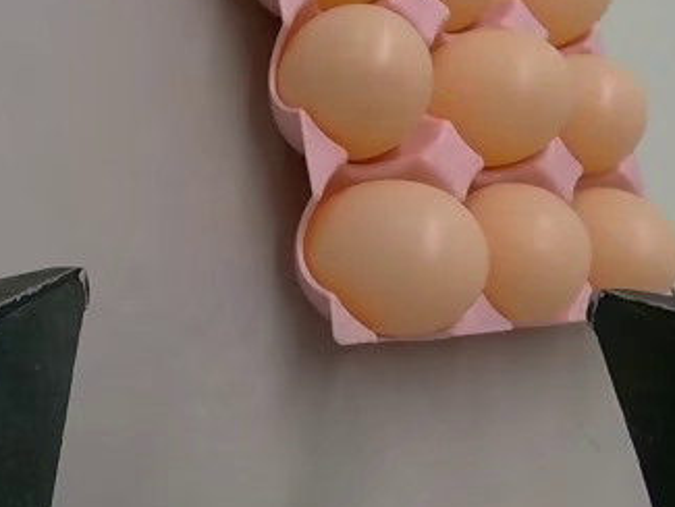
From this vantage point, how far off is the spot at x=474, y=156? 232 mm
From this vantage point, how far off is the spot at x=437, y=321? 198 mm
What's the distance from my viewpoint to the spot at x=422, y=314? 195 mm
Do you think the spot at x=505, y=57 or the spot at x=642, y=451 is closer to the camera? the spot at x=642, y=451
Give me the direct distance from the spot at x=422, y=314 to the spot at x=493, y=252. 36 mm
